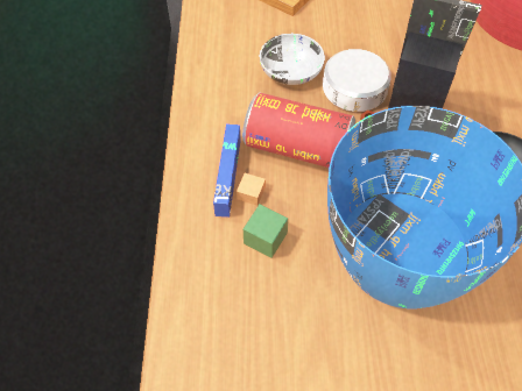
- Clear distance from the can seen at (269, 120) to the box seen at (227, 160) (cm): 0.5
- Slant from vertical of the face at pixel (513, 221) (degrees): 6
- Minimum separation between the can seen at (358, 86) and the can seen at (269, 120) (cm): 4.0
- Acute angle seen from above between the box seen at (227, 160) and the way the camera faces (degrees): 6
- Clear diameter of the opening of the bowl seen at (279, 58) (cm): 8.2
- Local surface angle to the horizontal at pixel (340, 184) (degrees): 79
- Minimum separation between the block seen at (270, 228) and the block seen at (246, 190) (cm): 1.8
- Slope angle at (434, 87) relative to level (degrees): 90
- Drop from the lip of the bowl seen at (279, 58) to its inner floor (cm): 2.5
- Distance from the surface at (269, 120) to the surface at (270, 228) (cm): 12.7
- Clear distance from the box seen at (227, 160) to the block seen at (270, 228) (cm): 3.1
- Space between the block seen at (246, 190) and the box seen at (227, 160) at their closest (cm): 0.5
